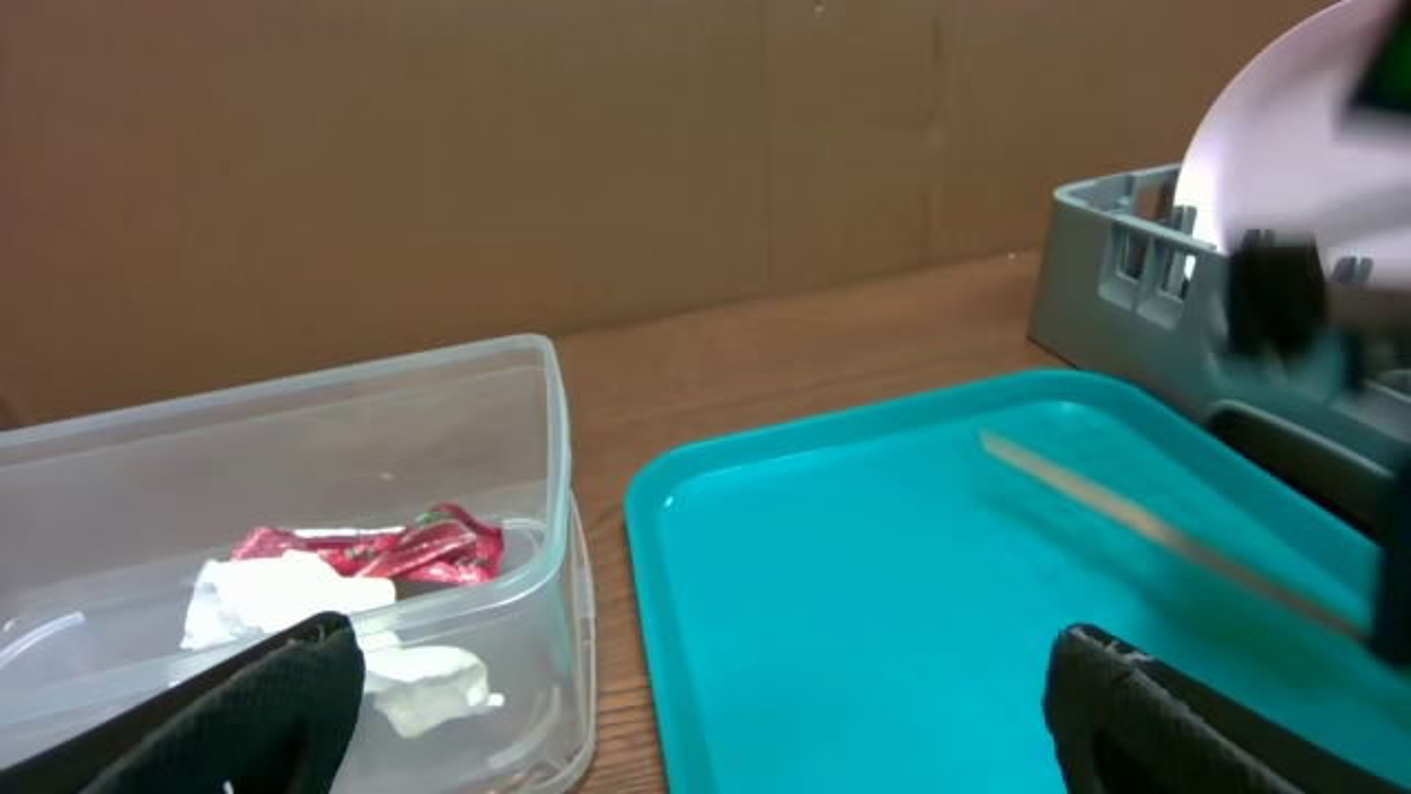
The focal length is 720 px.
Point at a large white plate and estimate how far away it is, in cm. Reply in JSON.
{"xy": [1295, 175], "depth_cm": 42.0}
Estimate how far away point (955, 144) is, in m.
0.596
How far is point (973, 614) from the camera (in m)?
0.305
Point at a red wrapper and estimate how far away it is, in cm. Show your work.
Position in the image: (448, 548)
Edges: (241, 543), (501, 543)
Size in the image = 501 - 241 = 260 px
Physical size ≈ 11.0 cm
Distance from the camera = focal length · physical size / size in the image = 720 · 11.0 / 260 = 30.5 cm
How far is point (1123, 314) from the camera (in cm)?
43.9
